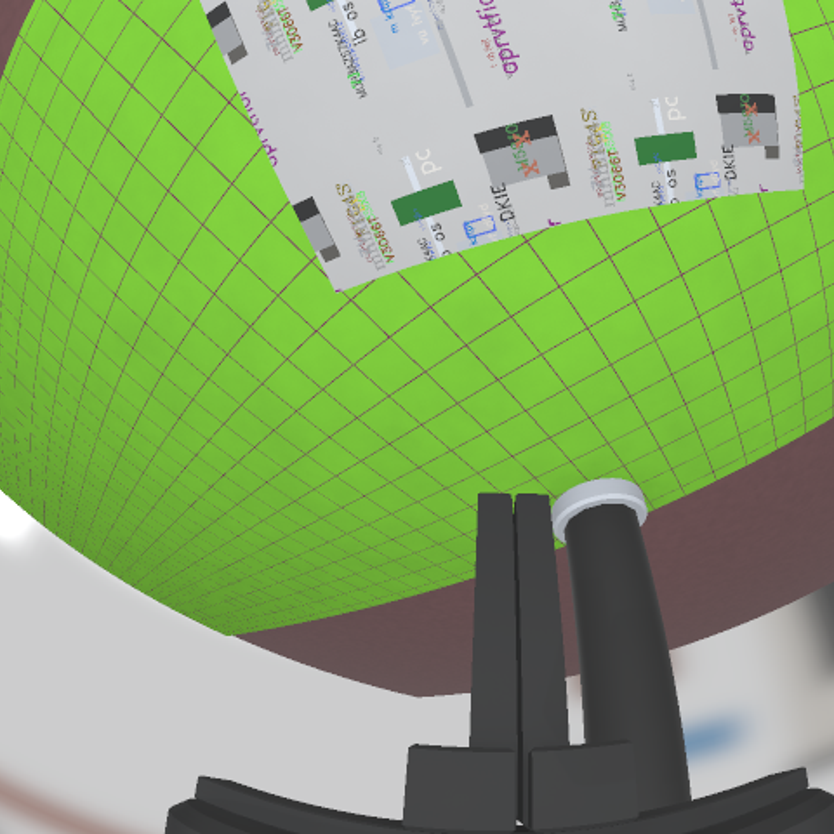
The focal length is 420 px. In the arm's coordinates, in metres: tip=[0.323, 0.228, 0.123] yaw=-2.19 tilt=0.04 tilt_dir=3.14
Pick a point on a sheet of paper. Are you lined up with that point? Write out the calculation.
Sheet of paper: at (506, 113)
Going straight down, the gripper lands at: (495, 279)
Offset right in the picture ≈ 0.002 m
Offset up in the picture ≈ 0.094 m
Picture right, in the arm's axes = (cos(yaw), sin(yaw)) = (cos(-2.19), sin(-2.19)) = (-0.580, -0.814)
Picture up, in the arm's axes = (-sin(yaw), cos(yaw)) = (0.814, -0.580)
Move = offset right × picture right + offset up × picture up = 0.002 × (-0.580, -0.814) + 0.094 × (0.814, -0.580) = (0.075, -0.056) m
New position = tip + move = (0.323, 0.228) + (0.075, -0.056) = (0.398, 0.172) m
Distance to move = √(0.075² + (-0.056)²) = 0.094 m
Lined up (within 0.02 m)? 0.094 ≥ 0.02, so no
